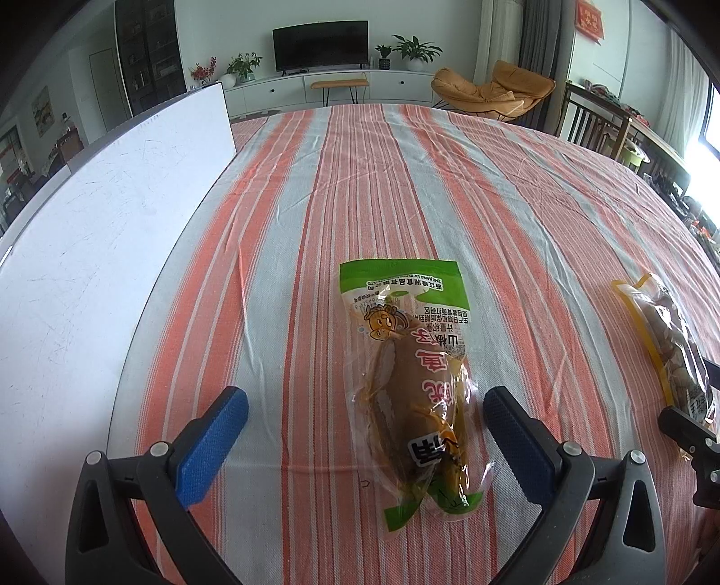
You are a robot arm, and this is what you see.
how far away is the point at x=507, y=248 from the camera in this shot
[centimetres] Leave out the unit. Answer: 17.6
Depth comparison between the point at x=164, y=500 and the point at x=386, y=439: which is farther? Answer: point at x=386, y=439
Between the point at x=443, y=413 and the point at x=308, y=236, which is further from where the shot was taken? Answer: point at x=308, y=236
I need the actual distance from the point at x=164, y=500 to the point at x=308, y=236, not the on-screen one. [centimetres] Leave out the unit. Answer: 16.9
